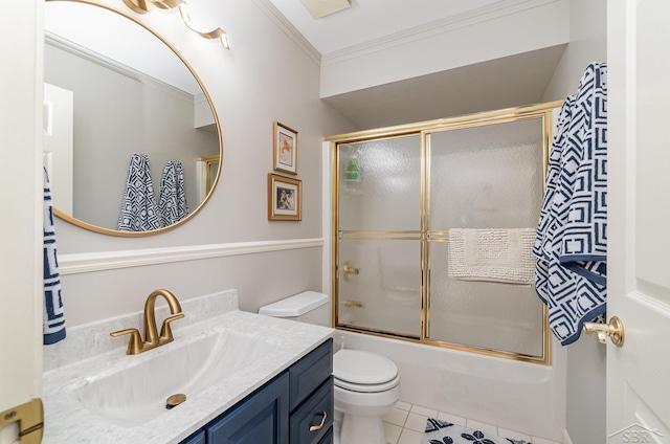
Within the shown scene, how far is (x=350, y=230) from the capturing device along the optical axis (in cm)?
223

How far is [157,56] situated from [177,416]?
4.02ft

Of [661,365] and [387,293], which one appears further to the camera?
[387,293]

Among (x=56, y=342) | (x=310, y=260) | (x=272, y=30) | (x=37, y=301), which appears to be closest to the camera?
(x=37, y=301)

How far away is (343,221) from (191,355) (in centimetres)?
144

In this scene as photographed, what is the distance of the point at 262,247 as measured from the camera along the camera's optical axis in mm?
1592

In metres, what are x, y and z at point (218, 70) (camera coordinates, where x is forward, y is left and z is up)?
(1.35, 0.55, 0.71)

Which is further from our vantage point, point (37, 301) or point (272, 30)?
point (272, 30)

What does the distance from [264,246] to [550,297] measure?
4.32 ft

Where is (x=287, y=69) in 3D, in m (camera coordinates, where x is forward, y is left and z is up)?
(1.85, 0.31, 0.98)

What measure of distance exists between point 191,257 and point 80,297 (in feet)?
1.24

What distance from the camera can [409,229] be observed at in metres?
2.04

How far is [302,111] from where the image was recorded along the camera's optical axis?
201cm

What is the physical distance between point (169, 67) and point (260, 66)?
1.90 ft

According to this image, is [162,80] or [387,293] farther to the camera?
[387,293]

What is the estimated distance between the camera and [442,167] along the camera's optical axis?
6.34 feet

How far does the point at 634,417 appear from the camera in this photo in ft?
1.76

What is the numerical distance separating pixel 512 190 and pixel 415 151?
663 millimetres

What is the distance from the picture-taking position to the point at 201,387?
3.21 feet

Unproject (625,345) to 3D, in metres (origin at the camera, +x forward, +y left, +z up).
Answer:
(0.57, -0.58, -0.24)

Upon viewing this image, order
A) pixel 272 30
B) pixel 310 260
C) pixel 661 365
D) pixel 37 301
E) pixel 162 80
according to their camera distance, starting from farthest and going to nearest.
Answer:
pixel 310 260 > pixel 272 30 > pixel 162 80 > pixel 661 365 > pixel 37 301

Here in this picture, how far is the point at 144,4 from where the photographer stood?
1.05 meters

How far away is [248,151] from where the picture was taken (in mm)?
1520
